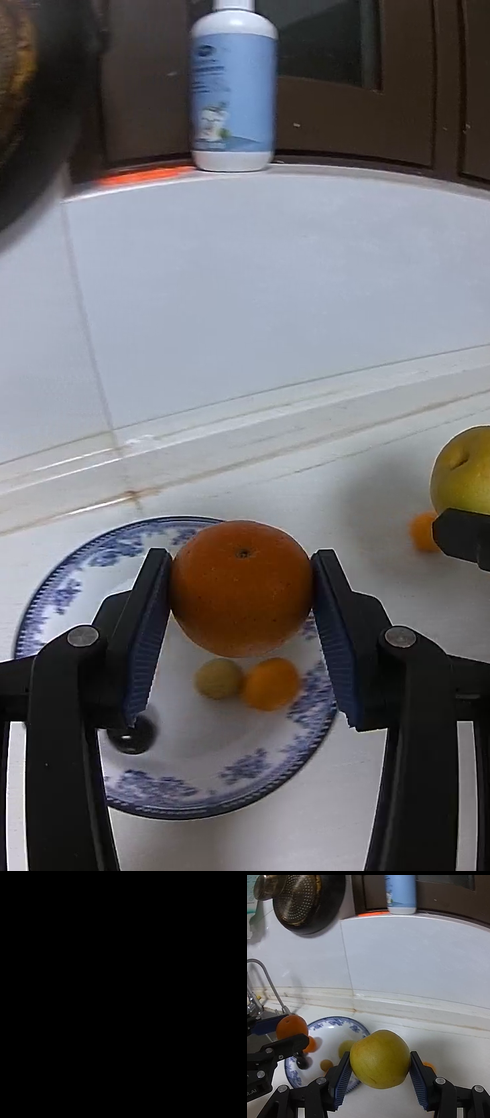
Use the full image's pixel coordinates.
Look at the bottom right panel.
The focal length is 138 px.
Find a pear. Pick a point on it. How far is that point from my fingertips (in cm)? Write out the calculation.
Where the fingertips would meet: pixel (381, 1054), depth ≈ 12.9 cm
Pear: pixel (380, 1059), depth ≈ 9.3 cm
Ahead = object depth − fingertip depth = 9.3 − 12.9 = -3.6 cm
Right of the fingertips ≈ -0.1 cm
Down from the fingertips ≈ -0.7 cm
Straight-line distance = √(ahead² + right² + down²) = √((-3.6)² + (-0.1)² + (-0.7)²) = 3.7 cm
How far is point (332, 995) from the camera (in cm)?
37.3
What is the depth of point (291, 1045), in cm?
11.0
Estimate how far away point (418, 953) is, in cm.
24.0
